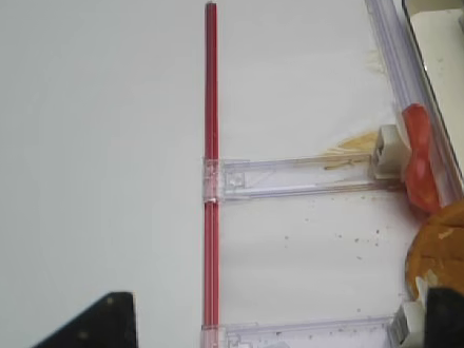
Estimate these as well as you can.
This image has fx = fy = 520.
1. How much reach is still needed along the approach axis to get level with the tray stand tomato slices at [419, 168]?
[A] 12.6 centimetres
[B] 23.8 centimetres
B
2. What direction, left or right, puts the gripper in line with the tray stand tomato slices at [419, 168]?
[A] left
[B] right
B
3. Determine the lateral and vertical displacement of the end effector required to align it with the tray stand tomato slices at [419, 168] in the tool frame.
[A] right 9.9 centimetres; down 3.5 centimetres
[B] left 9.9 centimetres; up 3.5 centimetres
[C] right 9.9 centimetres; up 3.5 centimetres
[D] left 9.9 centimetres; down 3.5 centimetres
A
